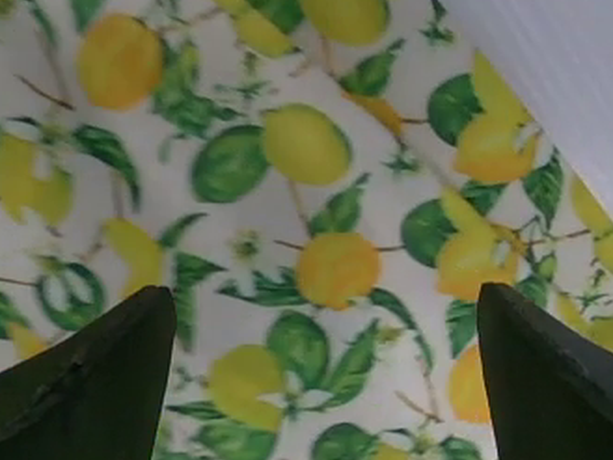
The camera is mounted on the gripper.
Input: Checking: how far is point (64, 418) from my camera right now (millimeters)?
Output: 91 mm
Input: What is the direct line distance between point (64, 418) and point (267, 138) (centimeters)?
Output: 11.4 cm
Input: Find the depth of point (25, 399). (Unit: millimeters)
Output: 88 mm
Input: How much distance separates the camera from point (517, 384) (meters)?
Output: 0.120 m
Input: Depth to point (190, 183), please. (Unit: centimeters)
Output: 19.5 cm
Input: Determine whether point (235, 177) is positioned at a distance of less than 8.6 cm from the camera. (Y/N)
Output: N
